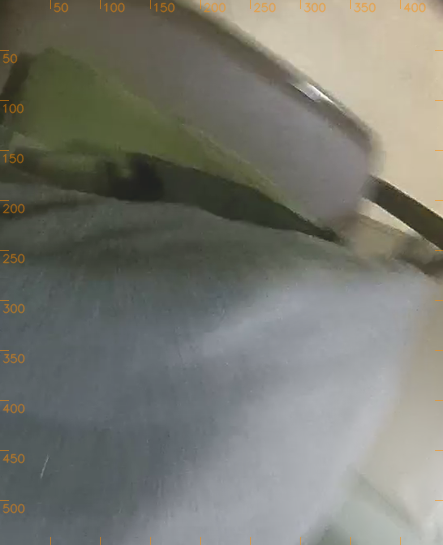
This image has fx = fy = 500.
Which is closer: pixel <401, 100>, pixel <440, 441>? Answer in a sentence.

In this photo, of pixel <401, 100> and pixel <440, 441>, the one closer to the camera is pixel <440, 441>.

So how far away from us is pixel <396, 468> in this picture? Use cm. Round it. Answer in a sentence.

The distance between the lens and pixel <396, 468> is 57 centimetres.

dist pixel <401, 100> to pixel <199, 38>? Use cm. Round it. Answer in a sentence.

In the real scene, pixel <401, 100> and pixel <199, 38> are separated by 101 centimetres, point to point.

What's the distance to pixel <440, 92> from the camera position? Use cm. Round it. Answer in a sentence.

From where the picture was taken, pixel <440, 92> is about 124 centimetres away.

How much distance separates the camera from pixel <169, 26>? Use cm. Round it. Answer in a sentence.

The camera depth at pixel <169, 26> is 29 centimetres.

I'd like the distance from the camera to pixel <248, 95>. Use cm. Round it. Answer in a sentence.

The camera sees pixel <248, 95> at a depth of 34 centimetres.

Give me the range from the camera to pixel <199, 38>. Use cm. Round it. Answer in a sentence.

The estimated depth of pixel <199, 38> from the camera is 30 centimetres.

